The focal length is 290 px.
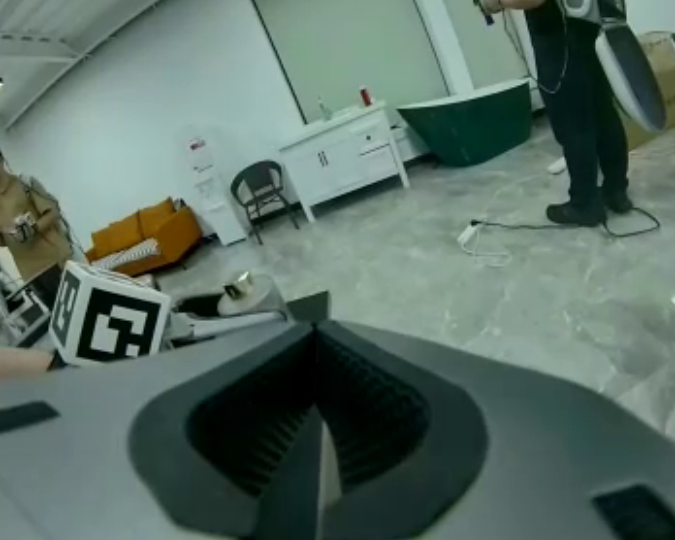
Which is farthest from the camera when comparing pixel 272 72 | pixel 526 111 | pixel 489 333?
pixel 272 72

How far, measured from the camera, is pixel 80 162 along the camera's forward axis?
2798 millimetres

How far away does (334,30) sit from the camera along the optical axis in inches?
88.92

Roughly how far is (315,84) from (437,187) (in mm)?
1626

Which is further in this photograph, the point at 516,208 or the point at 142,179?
the point at 142,179

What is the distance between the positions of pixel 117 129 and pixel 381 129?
3039mm

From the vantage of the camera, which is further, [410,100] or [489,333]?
[410,100]

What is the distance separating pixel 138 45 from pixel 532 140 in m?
4.229

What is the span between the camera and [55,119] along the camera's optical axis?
2.475 metres

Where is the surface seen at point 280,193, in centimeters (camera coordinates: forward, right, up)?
(274.1, -55.9, 73.1)

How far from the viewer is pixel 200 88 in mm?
2450

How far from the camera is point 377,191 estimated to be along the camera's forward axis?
9.052 feet

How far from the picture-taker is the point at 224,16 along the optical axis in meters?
2.064

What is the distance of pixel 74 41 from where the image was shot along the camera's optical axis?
73.58 inches

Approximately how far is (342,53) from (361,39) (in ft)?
0.822

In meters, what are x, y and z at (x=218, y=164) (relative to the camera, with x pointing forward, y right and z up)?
(2.890, -1.318, 1.110)

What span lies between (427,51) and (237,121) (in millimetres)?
2177

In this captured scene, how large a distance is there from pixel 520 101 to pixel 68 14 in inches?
176.02

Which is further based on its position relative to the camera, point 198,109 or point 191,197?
point 191,197

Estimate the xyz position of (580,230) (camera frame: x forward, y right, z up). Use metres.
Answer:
(1.265, 1.232, 0.123)

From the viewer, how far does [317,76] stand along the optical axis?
2.513 m

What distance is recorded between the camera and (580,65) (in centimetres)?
78.6

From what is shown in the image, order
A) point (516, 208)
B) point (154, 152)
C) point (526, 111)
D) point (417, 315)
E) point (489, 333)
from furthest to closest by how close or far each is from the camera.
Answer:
point (154, 152) > point (526, 111) > point (516, 208) > point (417, 315) > point (489, 333)
